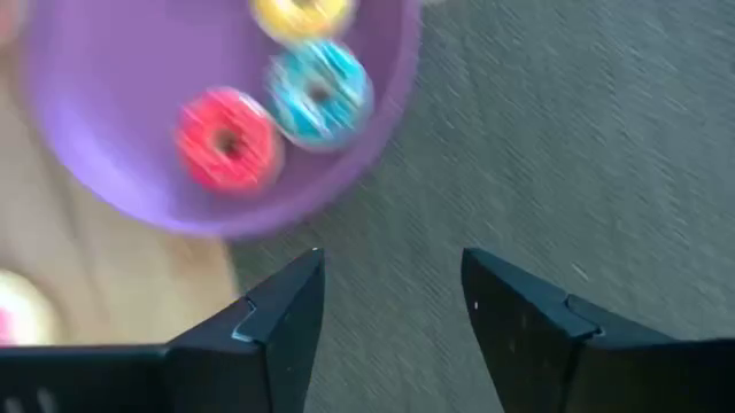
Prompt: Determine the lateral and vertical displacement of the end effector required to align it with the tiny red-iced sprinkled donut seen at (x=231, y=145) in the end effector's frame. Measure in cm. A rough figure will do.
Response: left: 7 / up: 2

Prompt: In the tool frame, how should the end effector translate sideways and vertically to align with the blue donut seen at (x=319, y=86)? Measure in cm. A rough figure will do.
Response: left: 3 / up: 5

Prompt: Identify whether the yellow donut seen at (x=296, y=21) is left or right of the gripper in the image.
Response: left

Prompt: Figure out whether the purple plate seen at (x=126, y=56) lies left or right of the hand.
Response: left

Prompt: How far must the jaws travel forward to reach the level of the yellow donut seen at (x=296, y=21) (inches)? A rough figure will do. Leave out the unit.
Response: 4

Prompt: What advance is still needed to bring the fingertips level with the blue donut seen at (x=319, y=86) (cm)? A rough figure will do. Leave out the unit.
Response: 9

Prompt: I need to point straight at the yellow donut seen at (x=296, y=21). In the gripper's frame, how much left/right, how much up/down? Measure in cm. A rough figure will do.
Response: left: 4 / up: 8

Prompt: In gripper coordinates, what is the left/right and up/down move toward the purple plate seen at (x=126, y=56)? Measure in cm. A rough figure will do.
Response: left: 14 / up: 6

